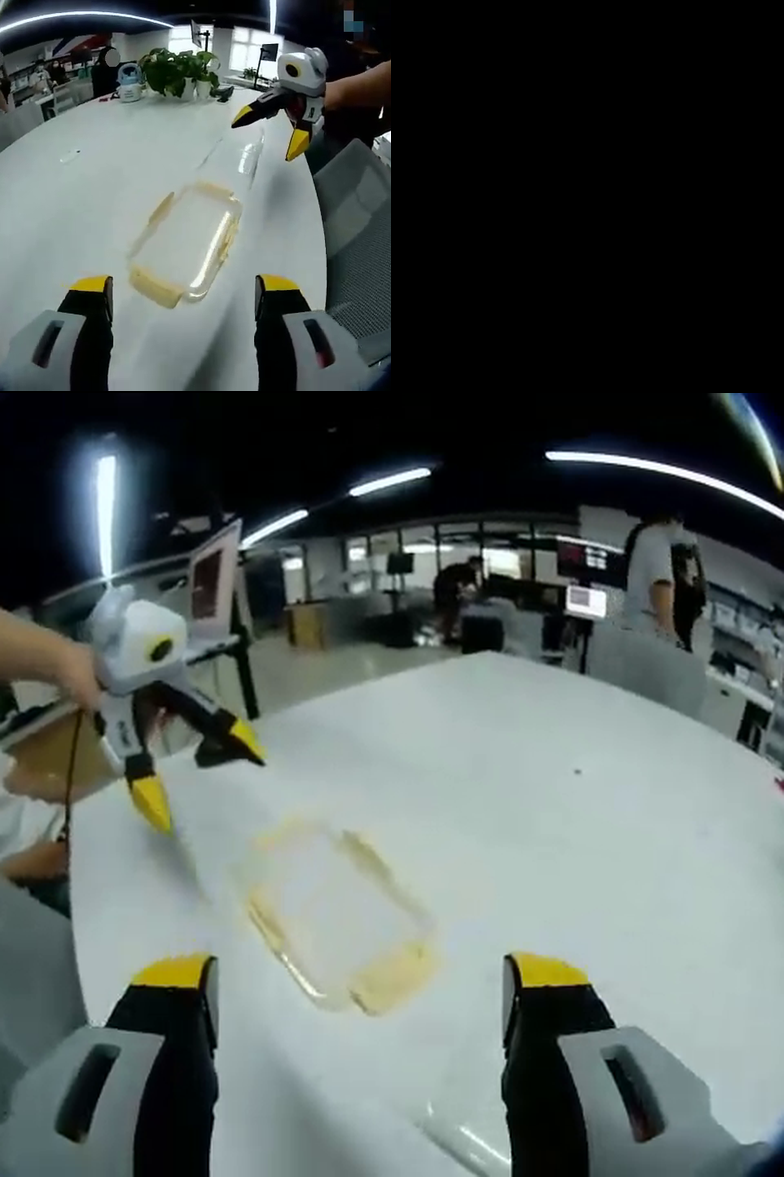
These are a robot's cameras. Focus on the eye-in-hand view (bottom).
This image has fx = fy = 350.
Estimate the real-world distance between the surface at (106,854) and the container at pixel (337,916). About 1.0 feet, straight-line.
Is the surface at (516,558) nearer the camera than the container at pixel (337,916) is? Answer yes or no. No.
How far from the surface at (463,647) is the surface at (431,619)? 3.1 feet or so.
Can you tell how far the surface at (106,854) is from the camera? Around 1.0 feet.
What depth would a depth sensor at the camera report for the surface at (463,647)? Roughly 12.4 feet from the viewpoint.
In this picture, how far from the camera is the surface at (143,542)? Approximately 10.1 feet.
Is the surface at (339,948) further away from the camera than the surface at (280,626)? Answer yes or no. No.
